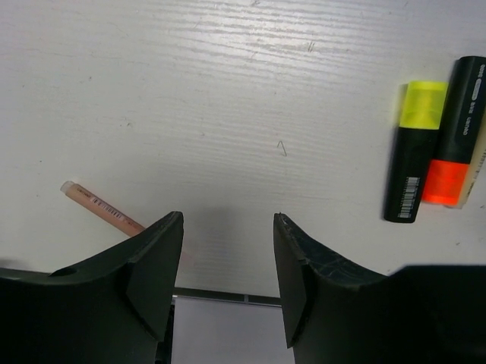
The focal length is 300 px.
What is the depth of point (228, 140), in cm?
22.4
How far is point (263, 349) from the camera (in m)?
0.27
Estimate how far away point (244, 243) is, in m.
0.24
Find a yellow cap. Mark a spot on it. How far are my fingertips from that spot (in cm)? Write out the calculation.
Where the fingertips would meet: pixel (226, 218), depth ≈ 14.9 cm
Yellow cap: pixel (424, 100), depth ≈ 20.4 cm
Ahead = object depth − fingertip depth = 20.4 − 14.9 = 5.5 cm
Right of the fingertips ≈ 13.5 cm
Down from the fingertips ≈ -7.5 cm
Straight-line distance = √(ahead² + right² + down²) = √(5.5² + 13.5² + (-7.5)²) = 16.4 cm
